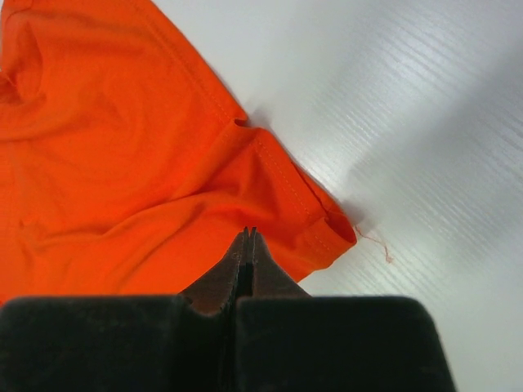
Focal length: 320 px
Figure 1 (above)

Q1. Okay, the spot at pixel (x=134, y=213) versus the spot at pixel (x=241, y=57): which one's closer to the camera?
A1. The spot at pixel (x=241, y=57)

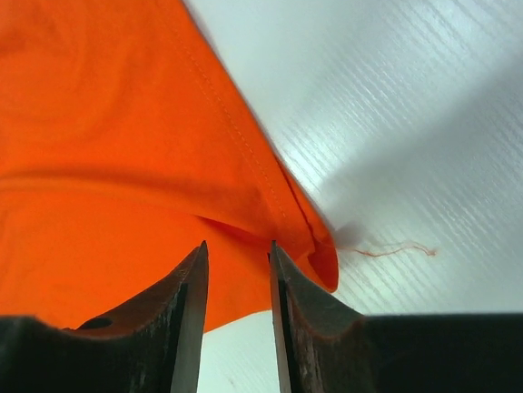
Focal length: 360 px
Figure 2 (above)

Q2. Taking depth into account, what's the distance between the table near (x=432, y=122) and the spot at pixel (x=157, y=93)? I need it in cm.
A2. 16 centimeters

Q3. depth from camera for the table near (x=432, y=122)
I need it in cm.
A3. 16 centimeters

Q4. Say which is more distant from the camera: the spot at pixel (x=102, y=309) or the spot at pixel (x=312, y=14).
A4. The spot at pixel (x=102, y=309)

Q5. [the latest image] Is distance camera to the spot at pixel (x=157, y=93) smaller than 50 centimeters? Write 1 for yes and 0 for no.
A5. 1

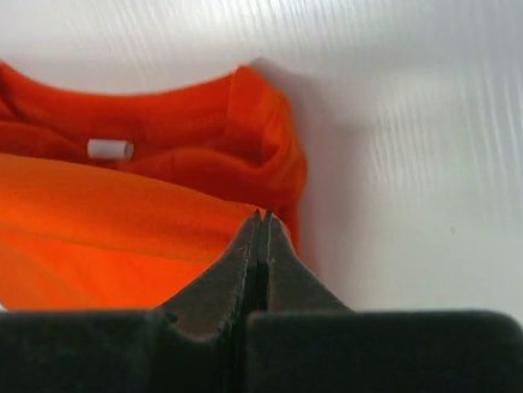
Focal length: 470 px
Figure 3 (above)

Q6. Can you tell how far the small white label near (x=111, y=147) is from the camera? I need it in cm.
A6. 26 centimeters

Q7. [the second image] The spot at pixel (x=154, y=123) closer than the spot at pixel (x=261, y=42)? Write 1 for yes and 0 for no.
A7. 0

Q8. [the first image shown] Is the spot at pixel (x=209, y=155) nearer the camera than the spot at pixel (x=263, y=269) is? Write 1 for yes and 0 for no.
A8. 0

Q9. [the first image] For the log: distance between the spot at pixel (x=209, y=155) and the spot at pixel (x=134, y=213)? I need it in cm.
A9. 12 centimeters

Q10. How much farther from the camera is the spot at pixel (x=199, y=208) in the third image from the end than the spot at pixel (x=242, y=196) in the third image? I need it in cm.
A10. 5 centimeters

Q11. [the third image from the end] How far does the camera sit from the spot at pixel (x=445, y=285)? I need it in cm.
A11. 20 centimeters

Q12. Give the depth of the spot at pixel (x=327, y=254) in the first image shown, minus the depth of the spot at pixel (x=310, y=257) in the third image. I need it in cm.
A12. -4 centimeters

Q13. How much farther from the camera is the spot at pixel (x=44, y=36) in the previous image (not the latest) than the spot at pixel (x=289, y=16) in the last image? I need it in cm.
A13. 7 centimeters

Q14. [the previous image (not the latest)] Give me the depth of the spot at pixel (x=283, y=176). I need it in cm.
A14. 20 centimeters

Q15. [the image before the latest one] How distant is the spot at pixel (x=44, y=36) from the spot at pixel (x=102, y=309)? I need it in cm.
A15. 23 centimeters

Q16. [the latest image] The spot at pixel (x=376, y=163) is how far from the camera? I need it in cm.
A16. 21 centimeters

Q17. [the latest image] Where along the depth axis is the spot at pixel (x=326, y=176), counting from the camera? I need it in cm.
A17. 22 centimeters

